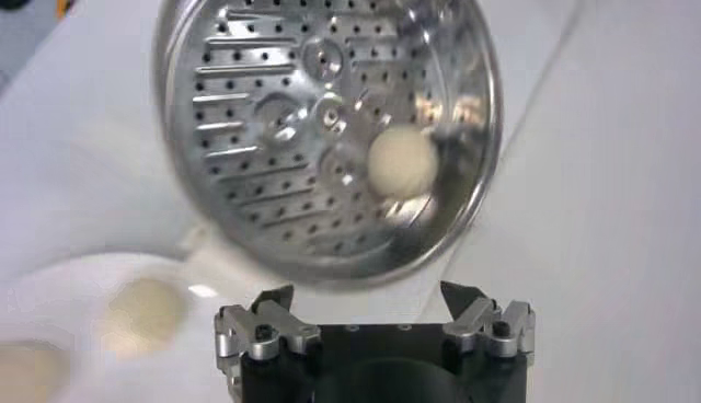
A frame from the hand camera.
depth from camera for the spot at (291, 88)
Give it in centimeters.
32.5 cm
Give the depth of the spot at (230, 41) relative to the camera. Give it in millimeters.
300 mm
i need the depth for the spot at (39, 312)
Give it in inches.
14.5 in
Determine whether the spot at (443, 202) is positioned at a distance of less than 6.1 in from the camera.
No
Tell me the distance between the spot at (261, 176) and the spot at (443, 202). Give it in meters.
0.175 m
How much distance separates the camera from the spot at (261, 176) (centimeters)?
32.0 cm
